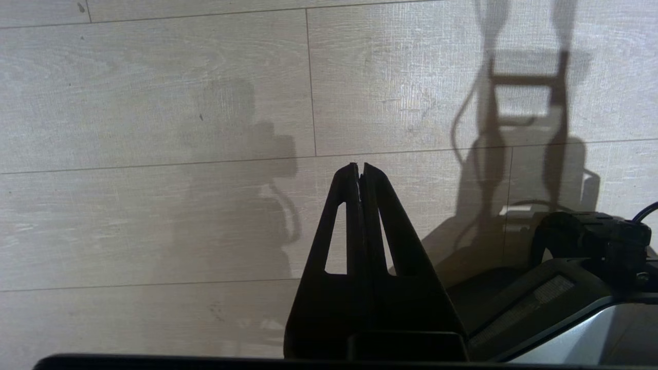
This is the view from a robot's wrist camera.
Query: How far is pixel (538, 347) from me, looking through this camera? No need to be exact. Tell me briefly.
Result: Relative to the camera, pixel (538, 347) sits at a depth of 28 centimeters.
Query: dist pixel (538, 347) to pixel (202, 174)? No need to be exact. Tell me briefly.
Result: Pixel (538, 347) and pixel (202, 174) are 45 centimeters apart.
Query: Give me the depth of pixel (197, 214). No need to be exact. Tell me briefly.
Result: Pixel (197, 214) is at a depth of 51 centimeters.
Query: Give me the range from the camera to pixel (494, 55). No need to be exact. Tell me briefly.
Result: From where the picture was taken, pixel (494, 55) is about 45 centimeters away.
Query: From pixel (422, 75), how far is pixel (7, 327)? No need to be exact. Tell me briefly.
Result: The estimated distance from pixel (7, 327) to pixel (422, 75) is 80 centimeters.
